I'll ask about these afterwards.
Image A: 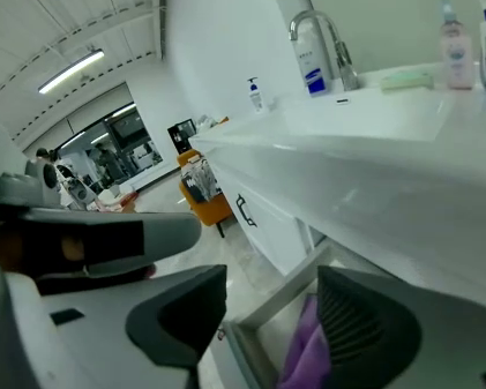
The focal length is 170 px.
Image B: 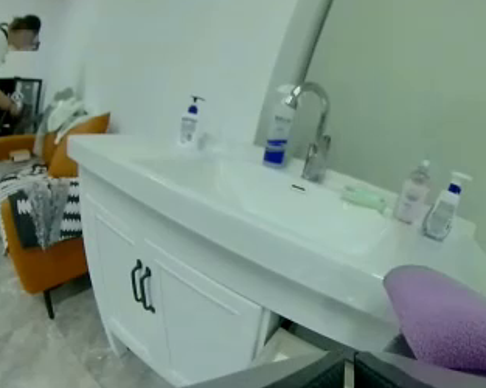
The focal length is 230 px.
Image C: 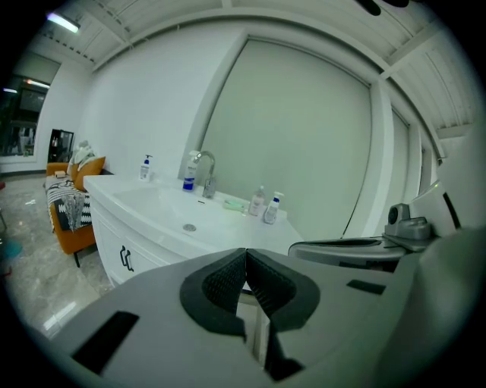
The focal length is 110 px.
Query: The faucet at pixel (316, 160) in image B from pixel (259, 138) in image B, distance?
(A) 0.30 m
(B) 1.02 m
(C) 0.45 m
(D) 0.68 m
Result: (A) 0.30 m
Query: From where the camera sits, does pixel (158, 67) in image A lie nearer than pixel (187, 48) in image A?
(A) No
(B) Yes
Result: (A) No
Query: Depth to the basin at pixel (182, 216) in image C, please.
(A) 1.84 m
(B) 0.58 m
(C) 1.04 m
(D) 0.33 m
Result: (B) 0.58 m
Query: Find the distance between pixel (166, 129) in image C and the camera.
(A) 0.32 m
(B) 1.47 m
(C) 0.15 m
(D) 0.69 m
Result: (D) 0.69 m
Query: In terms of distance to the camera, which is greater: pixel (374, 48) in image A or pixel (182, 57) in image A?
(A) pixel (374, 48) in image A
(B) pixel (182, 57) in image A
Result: (B) pixel (182, 57) in image A
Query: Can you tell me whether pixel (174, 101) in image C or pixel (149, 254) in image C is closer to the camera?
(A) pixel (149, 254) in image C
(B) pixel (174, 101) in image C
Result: (A) pixel (149, 254) in image C
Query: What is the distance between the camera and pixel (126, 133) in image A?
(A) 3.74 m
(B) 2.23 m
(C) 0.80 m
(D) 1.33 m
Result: (A) 3.74 m
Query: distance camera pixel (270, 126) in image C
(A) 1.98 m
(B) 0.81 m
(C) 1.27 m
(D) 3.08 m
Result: (B) 0.81 m
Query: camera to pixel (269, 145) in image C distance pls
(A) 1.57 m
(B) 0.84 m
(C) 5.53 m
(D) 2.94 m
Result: (B) 0.84 m
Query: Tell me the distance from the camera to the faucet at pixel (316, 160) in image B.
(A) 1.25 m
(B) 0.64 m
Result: (B) 0.64 m
